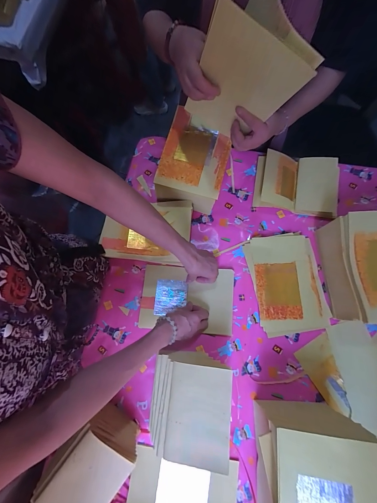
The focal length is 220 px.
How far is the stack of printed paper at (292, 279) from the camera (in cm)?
57.2
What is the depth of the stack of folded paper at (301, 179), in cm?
61.2
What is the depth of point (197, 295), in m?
0.566
